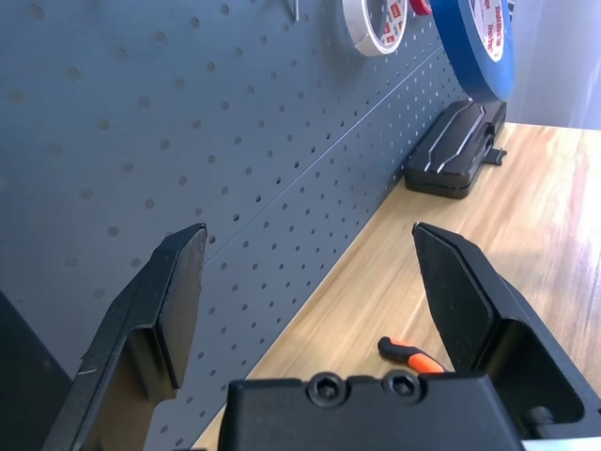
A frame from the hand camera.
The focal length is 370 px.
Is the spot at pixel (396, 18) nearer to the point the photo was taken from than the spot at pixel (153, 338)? No
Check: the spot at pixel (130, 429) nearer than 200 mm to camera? Yes
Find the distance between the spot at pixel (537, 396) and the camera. About 76 mm
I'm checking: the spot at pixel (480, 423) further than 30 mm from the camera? Yes
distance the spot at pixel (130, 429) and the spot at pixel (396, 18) About 415 mm
